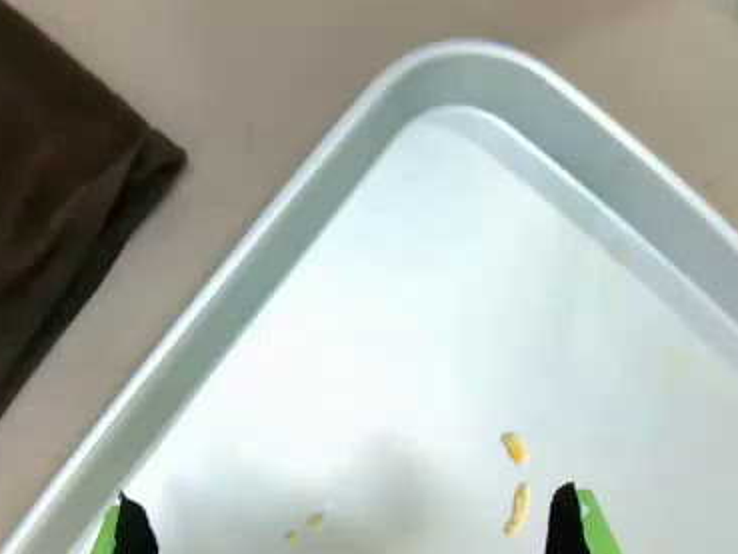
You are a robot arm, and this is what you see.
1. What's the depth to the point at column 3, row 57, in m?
0.243 m from the camera.
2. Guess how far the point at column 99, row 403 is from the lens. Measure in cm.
Its depth is about 23.5 cm.
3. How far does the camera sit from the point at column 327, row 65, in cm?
Estimated at 27.6 cm.
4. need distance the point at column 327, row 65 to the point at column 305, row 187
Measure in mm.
I get 67 mm.
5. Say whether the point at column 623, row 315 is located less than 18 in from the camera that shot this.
yes
